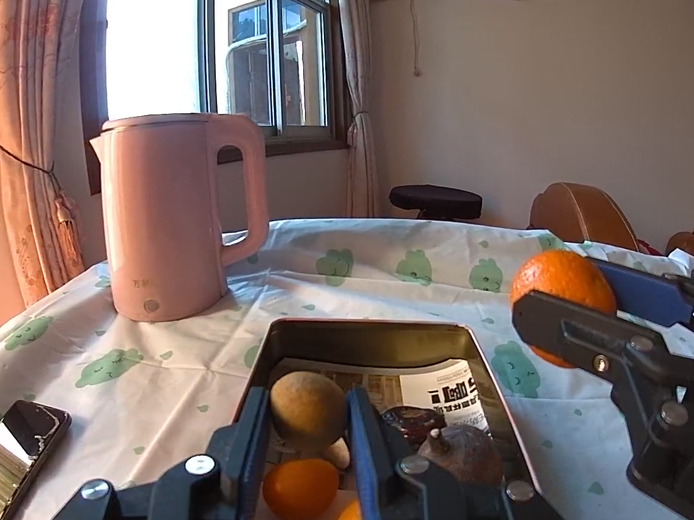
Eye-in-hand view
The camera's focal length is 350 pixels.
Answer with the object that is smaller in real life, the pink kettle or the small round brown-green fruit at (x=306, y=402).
small round brown-green fruit
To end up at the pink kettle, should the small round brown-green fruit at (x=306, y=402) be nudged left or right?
left
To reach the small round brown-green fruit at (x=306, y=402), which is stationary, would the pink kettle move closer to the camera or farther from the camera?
closer
